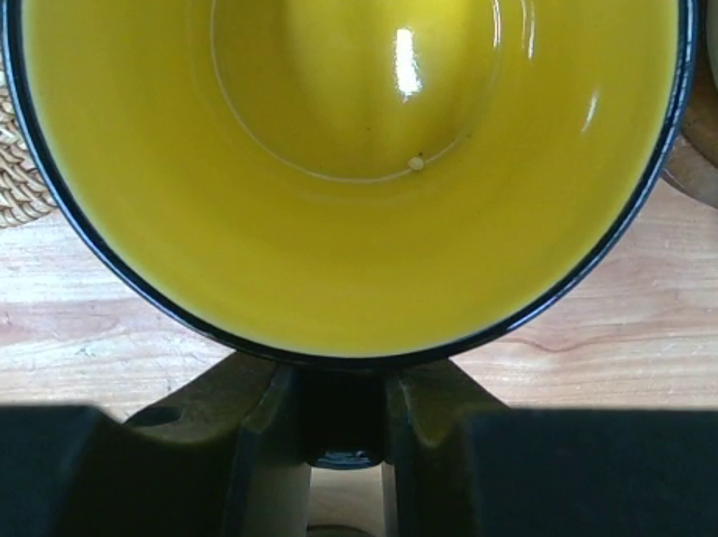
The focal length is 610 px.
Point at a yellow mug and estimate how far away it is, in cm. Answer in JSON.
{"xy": [351, 105], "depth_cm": 13.6}
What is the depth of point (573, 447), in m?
0.032
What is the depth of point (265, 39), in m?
0.132
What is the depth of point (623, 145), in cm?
8.3
